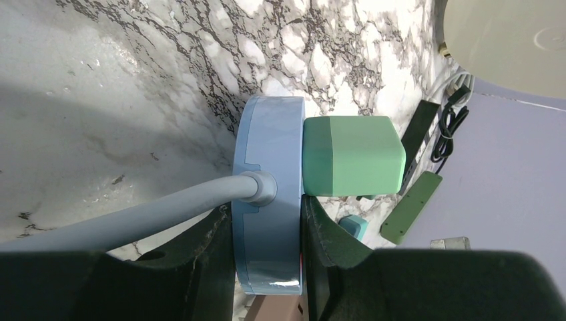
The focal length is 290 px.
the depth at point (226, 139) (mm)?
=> 180 mm
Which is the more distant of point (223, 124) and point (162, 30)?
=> point (223, 124)
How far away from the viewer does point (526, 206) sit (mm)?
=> 733 mm
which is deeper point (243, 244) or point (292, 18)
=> point (292, 18)
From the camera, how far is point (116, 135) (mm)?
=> 128 mm
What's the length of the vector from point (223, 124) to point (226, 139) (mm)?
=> 10 mm
